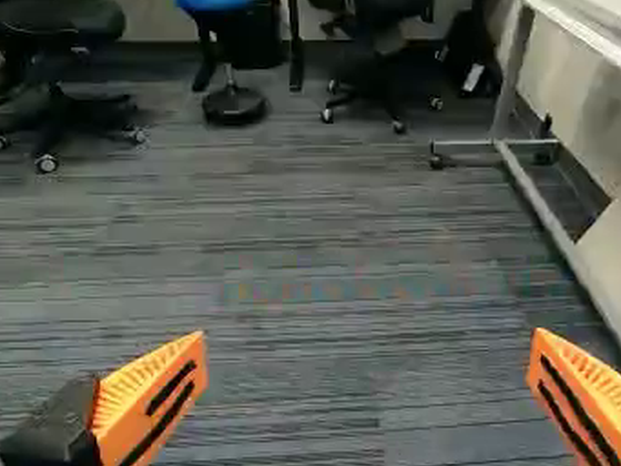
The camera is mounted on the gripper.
The camera depth at the point at [68, 343] is 1.26 m.
The distance of the point at [68, 343] from the point at [241, 243] is about 0.58 m.
distance from the point at [153, 465] to the point at [82, 257] is roughly 0.80 m
From the lens, the point at [241, 243] is about 1.54 m away.
The z-distance from the camera to the point at [153, 465] is 0.99 m.
The distance between the lens and the point at [117, 71] is 2.83 m.
Ranking the point at [305, 35] and the point at [82, 257] by depth, the farther comes out as the point at [305, 35].
